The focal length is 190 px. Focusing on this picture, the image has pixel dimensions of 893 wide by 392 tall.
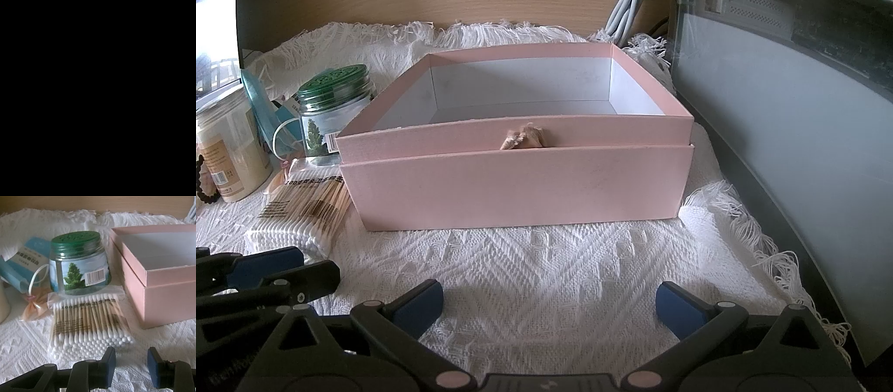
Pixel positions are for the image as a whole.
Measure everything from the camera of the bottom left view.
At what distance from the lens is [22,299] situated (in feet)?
0.90

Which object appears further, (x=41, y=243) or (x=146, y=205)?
(x=146, y=205)

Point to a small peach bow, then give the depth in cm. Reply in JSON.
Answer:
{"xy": [36, 307], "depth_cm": 23.9}

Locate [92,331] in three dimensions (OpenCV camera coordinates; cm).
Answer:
(-0.6, 3.3, 16.9)

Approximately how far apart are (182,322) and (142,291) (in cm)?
6.3

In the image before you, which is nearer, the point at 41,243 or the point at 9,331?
the point at 9,331

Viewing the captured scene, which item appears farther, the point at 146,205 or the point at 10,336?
the point at 146,205

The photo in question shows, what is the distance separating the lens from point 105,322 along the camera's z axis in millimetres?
176

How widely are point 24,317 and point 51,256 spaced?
0.270 feet

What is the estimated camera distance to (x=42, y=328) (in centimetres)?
21.3

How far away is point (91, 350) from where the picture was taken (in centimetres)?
16.3

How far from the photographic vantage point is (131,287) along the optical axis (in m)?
0.21

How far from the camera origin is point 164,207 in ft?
1.31

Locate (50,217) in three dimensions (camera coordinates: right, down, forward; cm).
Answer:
(-10.6, -16.2, 37.3)

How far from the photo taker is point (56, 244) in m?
0.22

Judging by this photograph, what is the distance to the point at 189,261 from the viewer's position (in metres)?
0.33

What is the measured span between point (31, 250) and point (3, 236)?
0.384ft

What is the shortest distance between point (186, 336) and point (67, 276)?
150 millimetres

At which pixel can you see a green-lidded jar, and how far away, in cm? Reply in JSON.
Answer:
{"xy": [79, 264], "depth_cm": 21.9}
